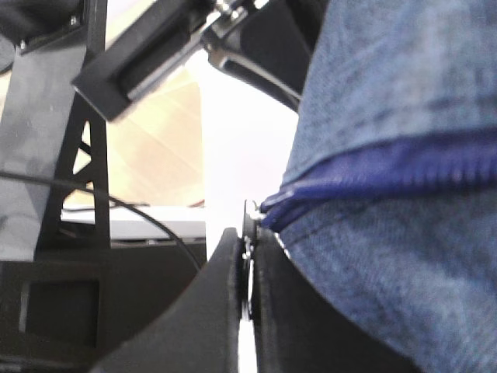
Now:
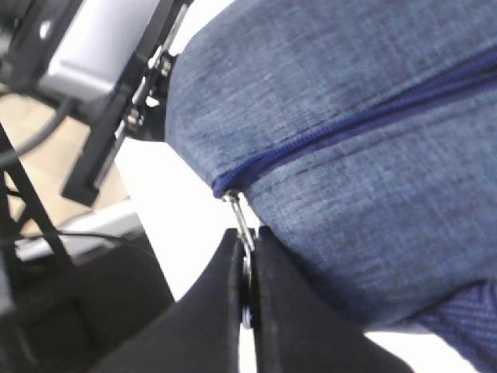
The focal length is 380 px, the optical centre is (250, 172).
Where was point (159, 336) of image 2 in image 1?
on the gripper
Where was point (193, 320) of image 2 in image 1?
on the gripper
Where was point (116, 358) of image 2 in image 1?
on the gripper
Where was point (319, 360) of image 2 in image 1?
on the gripper
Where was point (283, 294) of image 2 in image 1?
on the gripper
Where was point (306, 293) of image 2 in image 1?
on the gripper
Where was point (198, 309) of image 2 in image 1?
on the gripper
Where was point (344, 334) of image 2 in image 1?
on the gripper
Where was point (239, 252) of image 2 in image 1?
on the gripper
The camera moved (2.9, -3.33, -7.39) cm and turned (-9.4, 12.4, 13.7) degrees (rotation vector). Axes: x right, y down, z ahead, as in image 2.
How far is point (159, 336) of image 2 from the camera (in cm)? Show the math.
In image 1: it moves with the camera, so can't triangulate
Depth ≈ 6.5 cm
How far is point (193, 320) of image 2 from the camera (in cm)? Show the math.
In image 1: it moves with the camera, so can't triangulate
Depth ≈ 7.1 cm
